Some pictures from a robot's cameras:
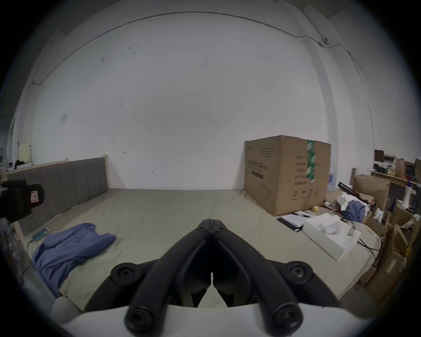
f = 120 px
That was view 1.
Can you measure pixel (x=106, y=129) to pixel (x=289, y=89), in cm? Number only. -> 221.8
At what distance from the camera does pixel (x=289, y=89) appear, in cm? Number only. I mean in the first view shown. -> 113.0
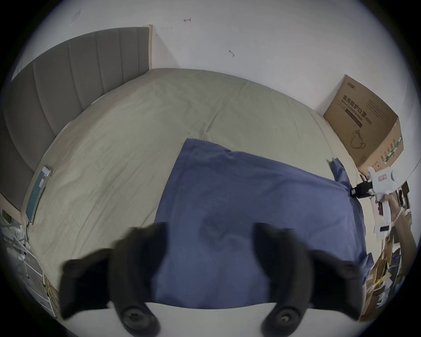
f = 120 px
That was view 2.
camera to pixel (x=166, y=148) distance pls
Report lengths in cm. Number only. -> 22.8
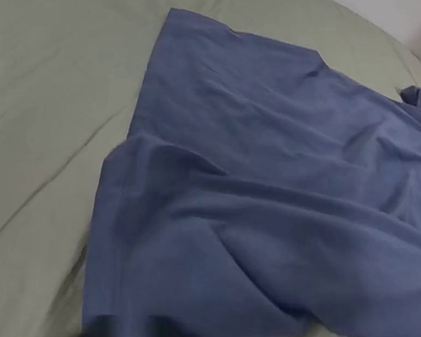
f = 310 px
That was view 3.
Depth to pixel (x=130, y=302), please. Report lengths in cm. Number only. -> 15.5
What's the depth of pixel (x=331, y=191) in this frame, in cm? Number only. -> 26.2
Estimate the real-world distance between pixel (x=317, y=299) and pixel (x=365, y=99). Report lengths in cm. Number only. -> 33.3
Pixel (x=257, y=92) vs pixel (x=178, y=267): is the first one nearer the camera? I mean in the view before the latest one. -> nope
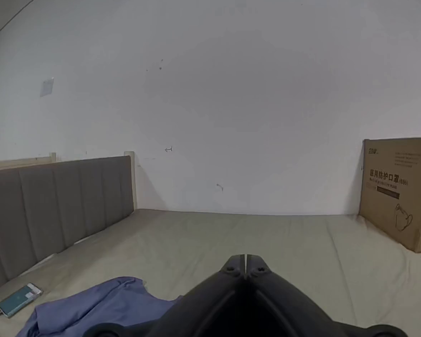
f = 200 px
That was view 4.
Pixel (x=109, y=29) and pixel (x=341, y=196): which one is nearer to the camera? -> pixel (x=341, y=196)
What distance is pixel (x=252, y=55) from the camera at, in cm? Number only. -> 112.1
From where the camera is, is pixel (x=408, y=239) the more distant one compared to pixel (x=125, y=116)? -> nope
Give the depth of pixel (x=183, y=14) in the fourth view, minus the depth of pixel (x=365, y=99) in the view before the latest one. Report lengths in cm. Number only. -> 77.0
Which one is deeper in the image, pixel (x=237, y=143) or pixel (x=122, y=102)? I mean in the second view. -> pixel (x=122, y=102)
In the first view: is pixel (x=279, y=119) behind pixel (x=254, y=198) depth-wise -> yep
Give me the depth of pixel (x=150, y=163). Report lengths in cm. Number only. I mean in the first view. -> 115.5
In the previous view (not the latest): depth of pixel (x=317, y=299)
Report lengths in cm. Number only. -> 18.6
